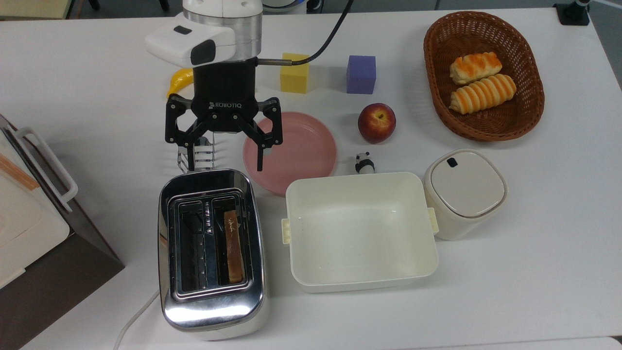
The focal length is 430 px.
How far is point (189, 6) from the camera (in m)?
0.457
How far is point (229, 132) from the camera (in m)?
0.567
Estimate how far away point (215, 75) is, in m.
0.492
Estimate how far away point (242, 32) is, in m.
0.466
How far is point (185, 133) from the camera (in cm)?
57.2
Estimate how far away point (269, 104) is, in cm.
55.6
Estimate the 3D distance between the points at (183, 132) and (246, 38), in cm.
16.8
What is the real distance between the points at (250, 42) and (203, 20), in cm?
5.5
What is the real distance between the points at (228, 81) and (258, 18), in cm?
7.8
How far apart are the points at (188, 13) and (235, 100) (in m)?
0.107
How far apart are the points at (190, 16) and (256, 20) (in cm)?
7.0
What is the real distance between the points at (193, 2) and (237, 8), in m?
0.046
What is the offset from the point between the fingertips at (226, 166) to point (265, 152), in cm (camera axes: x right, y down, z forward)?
5.6, -2.0, -1.3
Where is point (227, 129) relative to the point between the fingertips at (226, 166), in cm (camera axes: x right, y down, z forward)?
1.1, -4.8, -4.5
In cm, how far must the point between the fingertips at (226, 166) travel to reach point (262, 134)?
6.9
